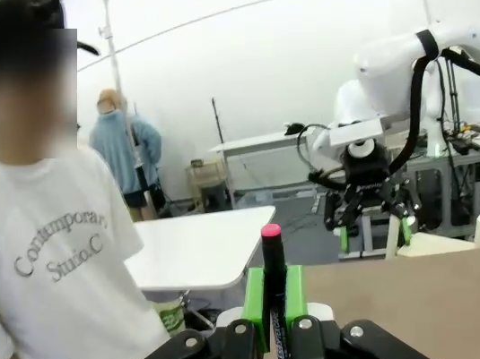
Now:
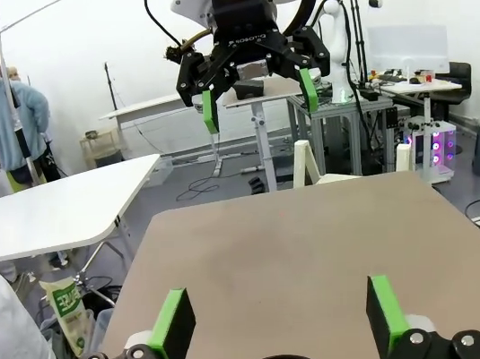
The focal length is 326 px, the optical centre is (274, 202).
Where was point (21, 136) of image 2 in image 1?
[140, 172]
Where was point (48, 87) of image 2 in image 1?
[154, 115]
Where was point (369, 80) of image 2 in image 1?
[461, 130]
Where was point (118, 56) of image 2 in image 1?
[227, 91]
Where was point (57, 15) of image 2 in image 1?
[163, 48]
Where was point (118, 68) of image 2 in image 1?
[226, 102]
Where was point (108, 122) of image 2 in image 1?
[214, 154]
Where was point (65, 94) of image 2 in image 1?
[171, 123]
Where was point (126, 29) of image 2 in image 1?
[232, 66]
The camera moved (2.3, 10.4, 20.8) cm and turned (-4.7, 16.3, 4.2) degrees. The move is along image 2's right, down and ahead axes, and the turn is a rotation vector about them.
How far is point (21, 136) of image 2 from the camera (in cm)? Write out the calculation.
Same point in image 1: (140, 172)
Lens distortion: too large to triangulate
Depth ≈ 127.3 cm
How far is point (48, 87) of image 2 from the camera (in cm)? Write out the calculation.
Same point in image 1: (154, 115)
Lens distortion: too large to triangulate
Depth ≈ 327.2 cm
